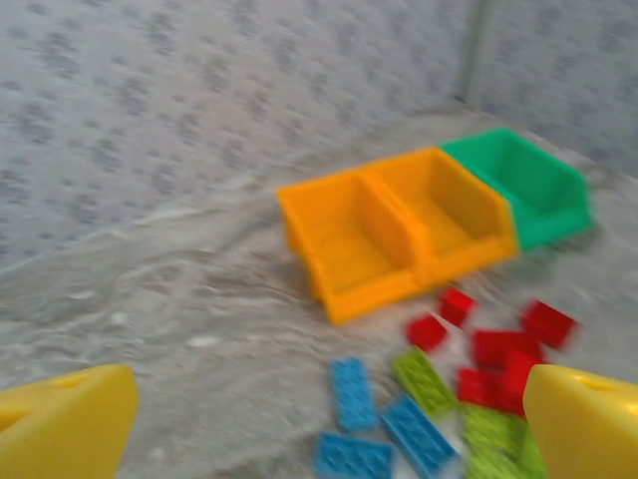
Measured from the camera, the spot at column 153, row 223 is 0.572 metres away.
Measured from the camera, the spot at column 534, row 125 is 0.780 metres away.
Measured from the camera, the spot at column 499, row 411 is 0.349 metres away.
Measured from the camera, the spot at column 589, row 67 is 0.657 metres away.
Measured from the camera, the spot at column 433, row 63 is 0.786 metres away.
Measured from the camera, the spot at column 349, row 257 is 0.501 metres away.
